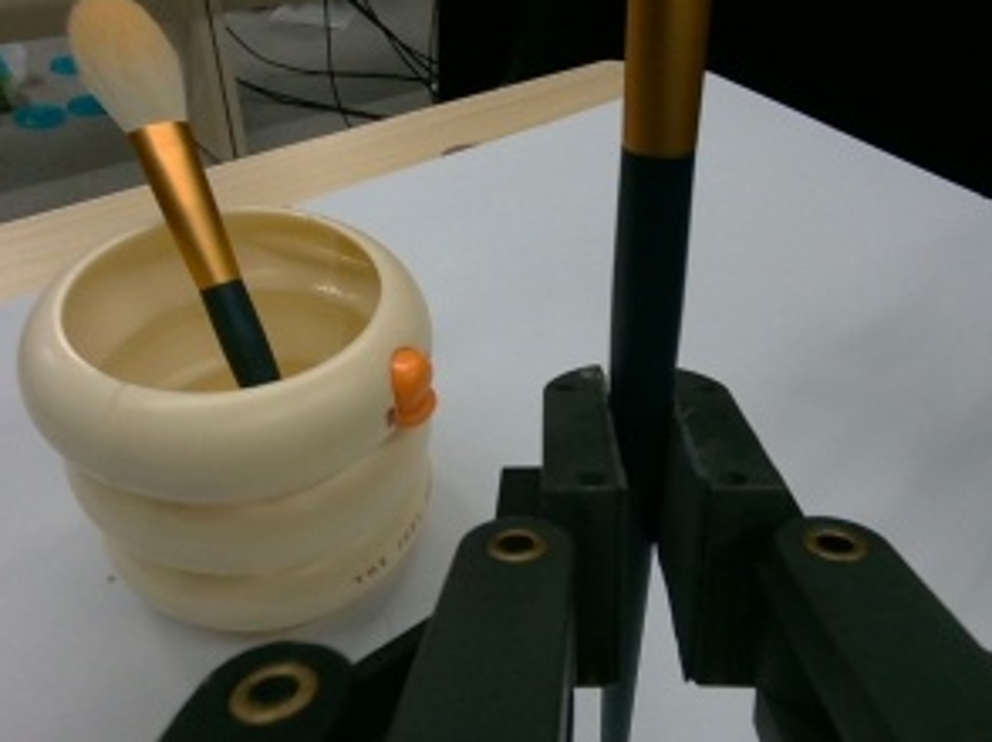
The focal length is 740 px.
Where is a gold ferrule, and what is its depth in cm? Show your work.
Pixel: (160, 139)
Edge pixels: (155, 122), (219, 282)
Size in the image = √((219 - 155)² + (282 - 122)²) = 172 px
Physical size ≈ 4.5 cm
Depth = focal length · physical size / size in the image = 740 · 4.5 / 172 = 19.4 cm
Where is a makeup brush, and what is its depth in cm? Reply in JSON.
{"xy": [129, 69], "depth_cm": 18.9}
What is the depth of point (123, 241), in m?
0.203
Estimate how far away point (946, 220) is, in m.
0.486
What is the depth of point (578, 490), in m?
0.077
